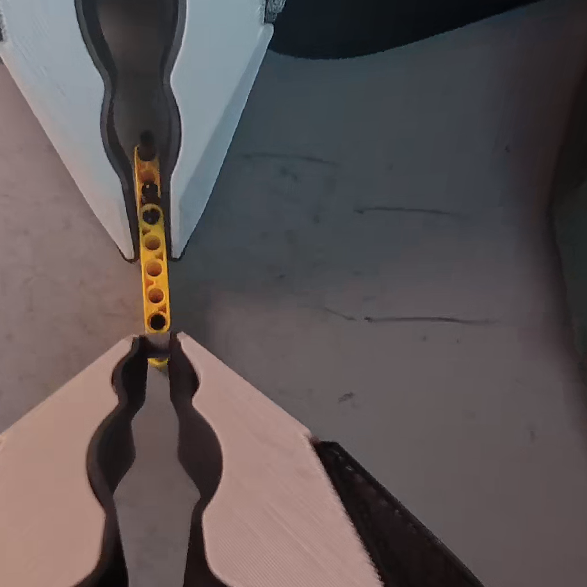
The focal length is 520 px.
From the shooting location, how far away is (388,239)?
0.195 metres

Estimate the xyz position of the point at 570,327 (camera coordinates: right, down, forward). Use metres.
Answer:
(0.088, 0.015, 0.204)

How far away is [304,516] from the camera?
79mm

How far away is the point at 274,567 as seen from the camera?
2.69 inches

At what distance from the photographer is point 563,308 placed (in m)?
0.205

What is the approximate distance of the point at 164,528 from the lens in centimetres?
14.8

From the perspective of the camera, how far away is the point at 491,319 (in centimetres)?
19.7

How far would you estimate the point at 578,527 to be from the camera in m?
0.186

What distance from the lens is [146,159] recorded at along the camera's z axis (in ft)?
0.531

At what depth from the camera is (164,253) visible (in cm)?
15.4

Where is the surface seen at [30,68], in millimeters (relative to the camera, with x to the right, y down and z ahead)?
(-65, -53, 125)
